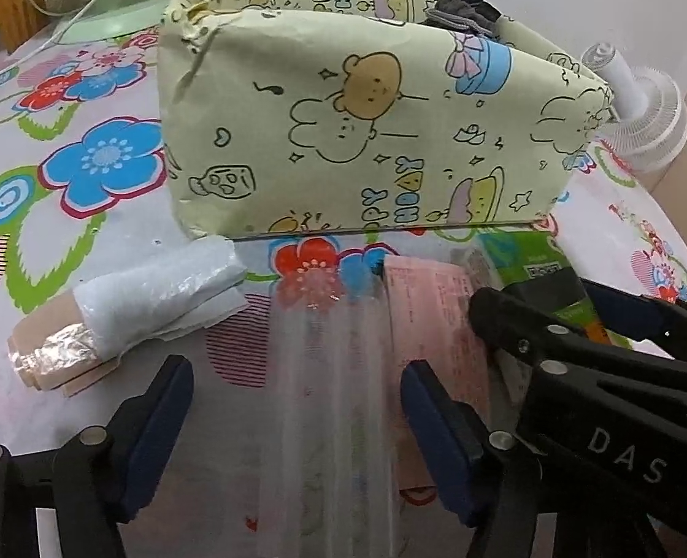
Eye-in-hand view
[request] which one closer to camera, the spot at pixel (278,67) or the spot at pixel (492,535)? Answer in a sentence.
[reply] The closer one is the spot at pixel (492,535).
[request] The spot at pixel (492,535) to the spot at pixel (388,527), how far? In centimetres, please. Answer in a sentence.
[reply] I'd say 6.6 cm.
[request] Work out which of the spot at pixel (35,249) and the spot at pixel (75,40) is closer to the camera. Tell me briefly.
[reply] Closer: the spot at pixel (35,249)
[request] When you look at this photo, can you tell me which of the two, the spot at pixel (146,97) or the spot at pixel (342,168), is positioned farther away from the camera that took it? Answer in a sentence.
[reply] My answer is the spot at pixel (146,97).
